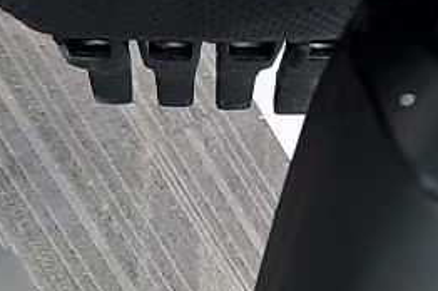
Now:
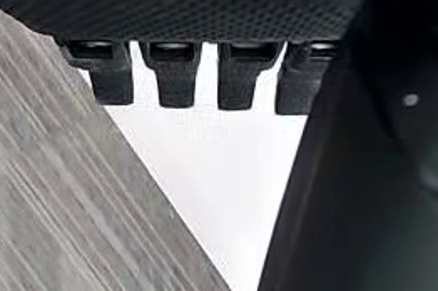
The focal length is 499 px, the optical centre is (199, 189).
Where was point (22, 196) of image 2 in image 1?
[165, 181]
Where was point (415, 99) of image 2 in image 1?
on the gripper
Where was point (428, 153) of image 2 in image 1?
on the gripper
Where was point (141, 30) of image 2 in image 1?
on the gripper
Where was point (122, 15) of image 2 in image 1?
on the gripper
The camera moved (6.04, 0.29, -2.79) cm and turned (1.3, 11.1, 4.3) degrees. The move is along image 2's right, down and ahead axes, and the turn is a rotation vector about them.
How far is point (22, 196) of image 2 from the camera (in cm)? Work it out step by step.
In image 1: (165, 181)
Lens distortion: small
Corrected for the turn = (165, 181) rotated by (-1.3, -11.1, -4.3) degrees = (65, 199)
Parallax in x = 65 - 22 = 43 px
Pixels from centre = 65 - 199 = -134 px
Depth = (focal length * move right - pixels from centre * move ahead) / parallax = (499 * 6.04 - (-134) * (-2.79)) / 43 = (3013.96 - 373.86) / 43 = 2640.1 / 43 = 61.4 cm
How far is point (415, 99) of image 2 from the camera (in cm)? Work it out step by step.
In image 1: it moves with the camera, so can't triangulate
Depth: about 4.4 cm
